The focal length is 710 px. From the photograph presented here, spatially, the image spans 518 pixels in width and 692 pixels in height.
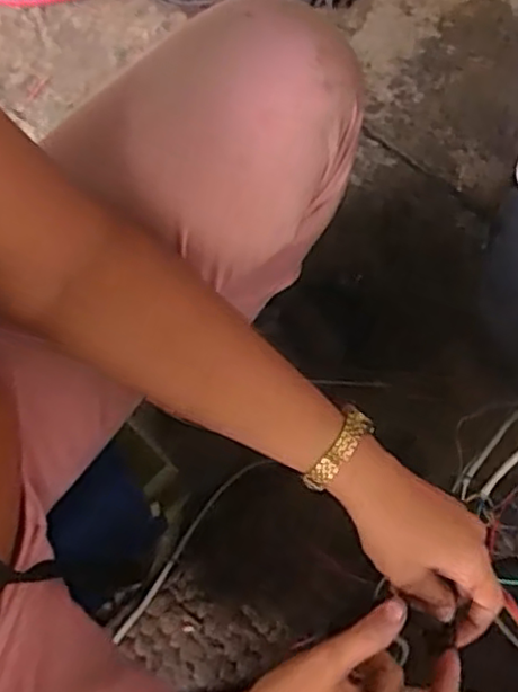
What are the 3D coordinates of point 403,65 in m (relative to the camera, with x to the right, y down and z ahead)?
(0.183, -0.354, 0.850)

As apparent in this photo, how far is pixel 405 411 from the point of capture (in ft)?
2.510

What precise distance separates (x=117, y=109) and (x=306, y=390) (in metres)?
0.198

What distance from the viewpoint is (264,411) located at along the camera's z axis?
437 mm

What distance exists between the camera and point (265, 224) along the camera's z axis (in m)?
0.434

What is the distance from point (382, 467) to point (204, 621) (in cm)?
36.0

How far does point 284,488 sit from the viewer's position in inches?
30.06

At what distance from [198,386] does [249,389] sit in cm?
3.0

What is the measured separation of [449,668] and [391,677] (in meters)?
0.037

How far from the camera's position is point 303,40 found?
38.5 centimetres

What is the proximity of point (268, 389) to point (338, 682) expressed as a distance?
0.168 metres

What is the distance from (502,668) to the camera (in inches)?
26.96

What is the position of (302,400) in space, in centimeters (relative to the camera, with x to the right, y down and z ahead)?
(2.9, 3.2, 44.1)

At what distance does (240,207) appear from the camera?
41.7 centimetres

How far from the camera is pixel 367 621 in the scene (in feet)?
1.419

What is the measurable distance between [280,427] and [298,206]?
0.446 ft

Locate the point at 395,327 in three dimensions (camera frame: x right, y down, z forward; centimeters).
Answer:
(15.7, -2.2, 78.9)

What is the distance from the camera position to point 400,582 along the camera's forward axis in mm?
457
